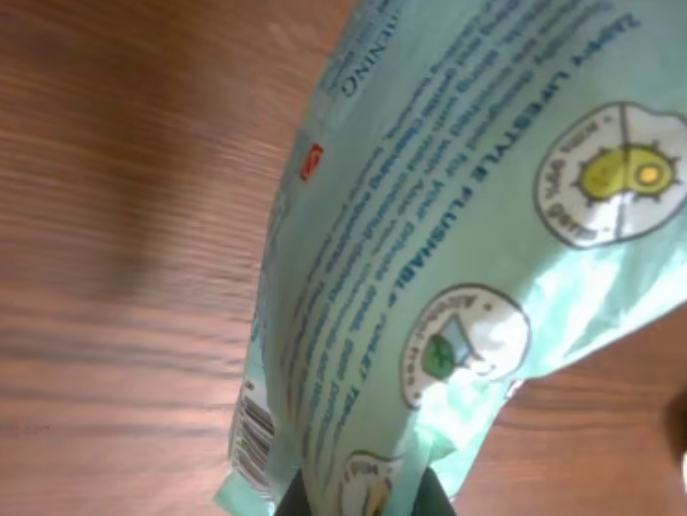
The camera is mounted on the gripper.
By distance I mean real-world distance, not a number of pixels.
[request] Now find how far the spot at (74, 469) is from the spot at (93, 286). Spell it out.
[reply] Five centimetres.
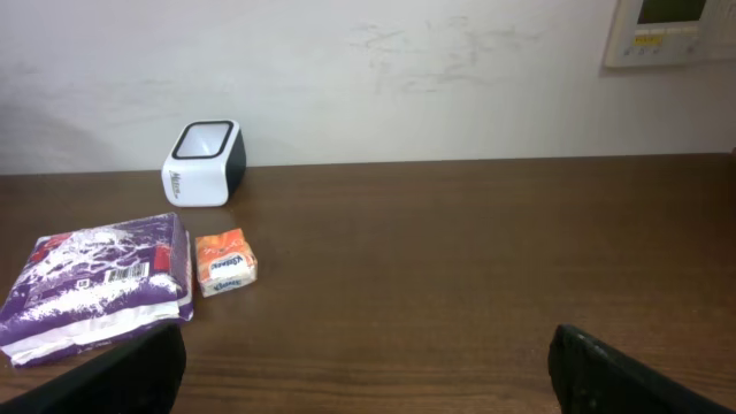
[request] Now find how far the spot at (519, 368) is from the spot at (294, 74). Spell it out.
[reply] Forty-nine centimetres.
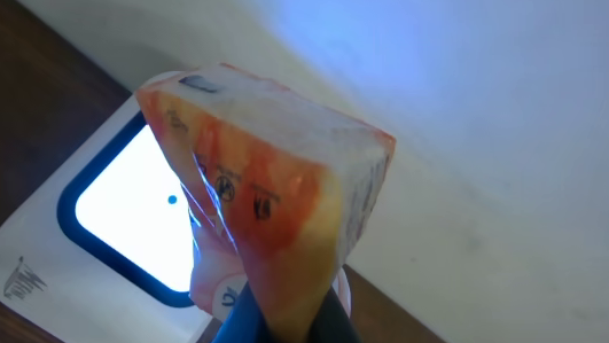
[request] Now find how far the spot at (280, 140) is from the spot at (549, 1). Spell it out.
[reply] Fourteen centimetres.
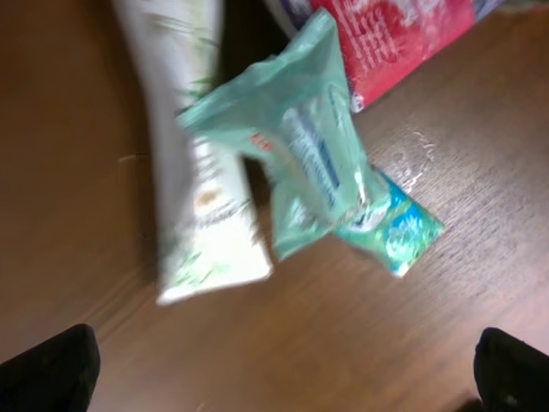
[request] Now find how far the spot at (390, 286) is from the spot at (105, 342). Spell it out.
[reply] Twenty-two centimetres.
